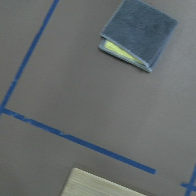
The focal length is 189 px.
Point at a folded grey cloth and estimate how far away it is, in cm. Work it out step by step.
Position in the image: (138, 32)
Opposite edges: (110, 19), (163, 48)
Size in the image = √((163 - 110)² + (48 - 19)²) = 60 px
True size ≈ 12.4 cm
Distance from the camera = focal length × true size / size in the image = 189 × 12.4 / 60 = 39.1 cm
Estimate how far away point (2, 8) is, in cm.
38.9
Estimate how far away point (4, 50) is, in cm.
37.8
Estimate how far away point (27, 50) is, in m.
0.38
